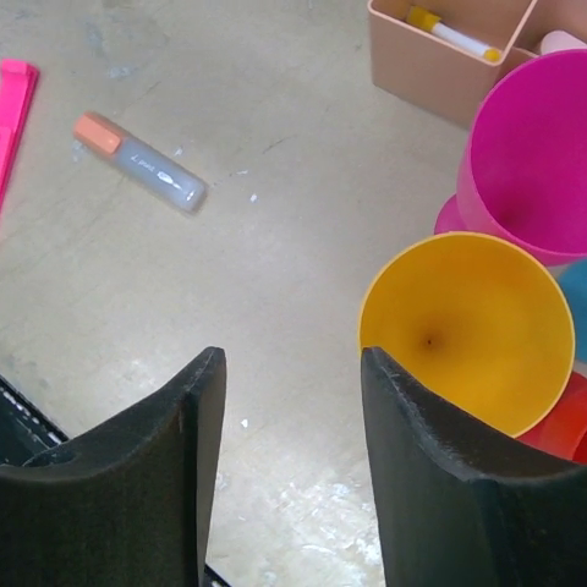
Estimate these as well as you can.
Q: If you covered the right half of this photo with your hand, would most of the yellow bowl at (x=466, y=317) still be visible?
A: no
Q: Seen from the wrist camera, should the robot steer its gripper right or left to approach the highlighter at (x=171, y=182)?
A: left
